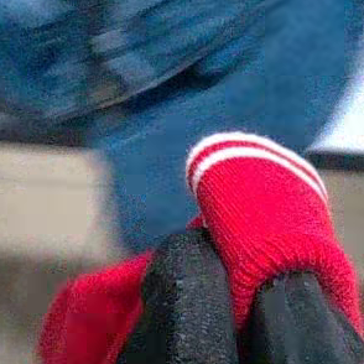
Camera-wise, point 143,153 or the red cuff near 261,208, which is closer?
the red cuff near 261,208
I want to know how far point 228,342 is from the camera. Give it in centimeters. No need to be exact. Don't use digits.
six centimetres
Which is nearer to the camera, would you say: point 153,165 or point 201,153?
point 201,153
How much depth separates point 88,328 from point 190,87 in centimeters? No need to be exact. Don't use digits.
fourteen centimetres
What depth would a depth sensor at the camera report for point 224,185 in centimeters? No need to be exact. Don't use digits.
eight centimetres
